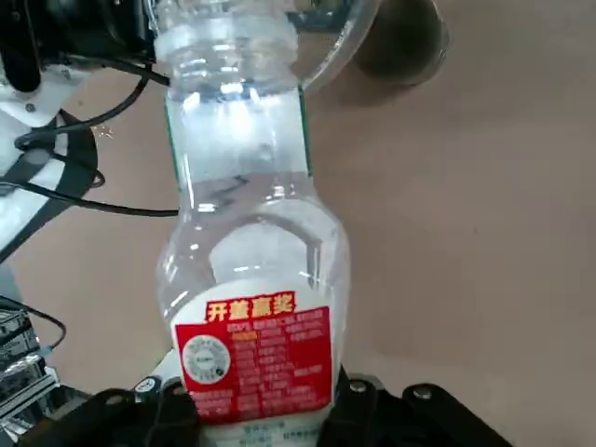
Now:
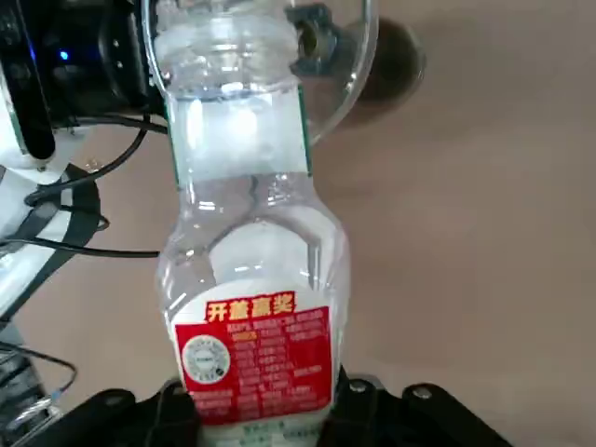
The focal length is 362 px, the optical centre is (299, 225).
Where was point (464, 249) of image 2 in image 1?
[466, 243]
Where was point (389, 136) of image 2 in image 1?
[401, 117]
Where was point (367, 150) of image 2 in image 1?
[376, 130]
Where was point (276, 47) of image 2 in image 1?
moved
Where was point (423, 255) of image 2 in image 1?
[423, 245]
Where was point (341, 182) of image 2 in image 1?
[346, 162]
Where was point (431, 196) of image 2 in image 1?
[438, 184]
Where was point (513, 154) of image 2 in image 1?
[529, 147]
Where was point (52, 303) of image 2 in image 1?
[47, 260]
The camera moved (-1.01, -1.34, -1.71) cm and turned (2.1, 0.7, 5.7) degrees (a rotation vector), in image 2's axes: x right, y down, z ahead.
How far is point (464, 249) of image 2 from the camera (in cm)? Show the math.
Same point in image 1: (466, 243)
Lens distortion: small
With the camera's turn undone = (466, 243) rotated by (-2.1, -0.7, -5.7) degrees = (463, 240)
Disparity in y = 240 - 249 = -9 px, too small to triangulate
Estimated depth ≈ 50.5 cm
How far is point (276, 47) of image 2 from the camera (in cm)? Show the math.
Same point in image 1: it moved, so can't triangulate
Estimated depth ≈ 9.8 cm
